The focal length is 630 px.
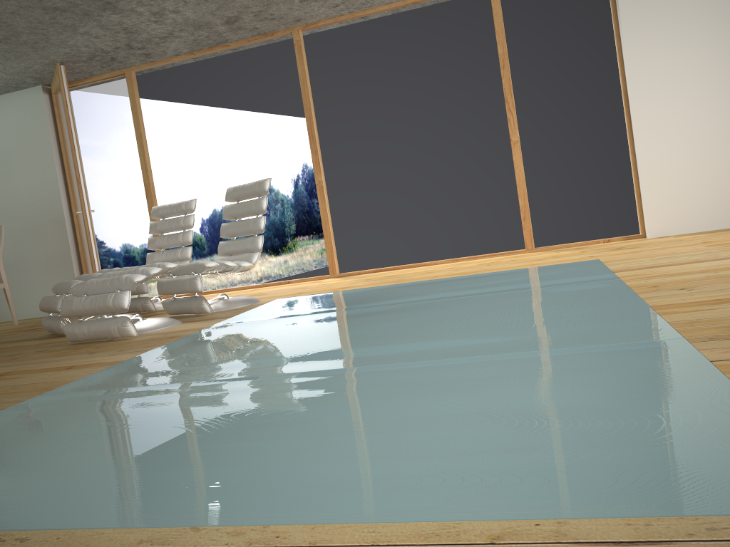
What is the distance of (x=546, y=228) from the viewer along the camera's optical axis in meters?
5.67

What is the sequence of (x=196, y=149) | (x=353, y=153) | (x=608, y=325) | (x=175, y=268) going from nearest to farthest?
1. (x=608, y=325)
2. (x=175, y=268)
3. (x=353, y=153)
4. (x=196, y=149)

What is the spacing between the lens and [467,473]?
120cm

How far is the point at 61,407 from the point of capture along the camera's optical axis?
2.30 metres

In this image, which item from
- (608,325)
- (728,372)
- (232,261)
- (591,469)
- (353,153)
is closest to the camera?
(591,469)

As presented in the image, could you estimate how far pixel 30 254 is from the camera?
22.7 feet

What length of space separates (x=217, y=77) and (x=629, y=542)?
6164 millimetres

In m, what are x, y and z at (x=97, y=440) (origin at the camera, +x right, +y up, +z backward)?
(-0.76, -0.53, -1.80)

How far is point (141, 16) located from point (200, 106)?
130 cm

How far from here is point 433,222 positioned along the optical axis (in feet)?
19.4

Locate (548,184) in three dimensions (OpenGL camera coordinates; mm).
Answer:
(1636, 622, -5632)

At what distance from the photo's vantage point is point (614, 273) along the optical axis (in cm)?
358

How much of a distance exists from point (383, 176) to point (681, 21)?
9.16ft

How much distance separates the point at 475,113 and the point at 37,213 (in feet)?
15.6

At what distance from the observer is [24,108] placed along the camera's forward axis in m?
6.78

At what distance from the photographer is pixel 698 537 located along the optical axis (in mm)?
873

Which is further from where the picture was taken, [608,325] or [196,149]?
[196,149]

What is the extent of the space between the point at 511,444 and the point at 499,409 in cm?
23

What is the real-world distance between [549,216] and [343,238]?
1.94 meters

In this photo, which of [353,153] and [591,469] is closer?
[591,469]

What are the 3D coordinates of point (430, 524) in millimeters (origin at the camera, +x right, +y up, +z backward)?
(107, -437, -1021)

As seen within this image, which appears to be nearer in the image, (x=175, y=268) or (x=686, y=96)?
(x=175, y=268)

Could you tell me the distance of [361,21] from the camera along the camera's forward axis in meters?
5.93
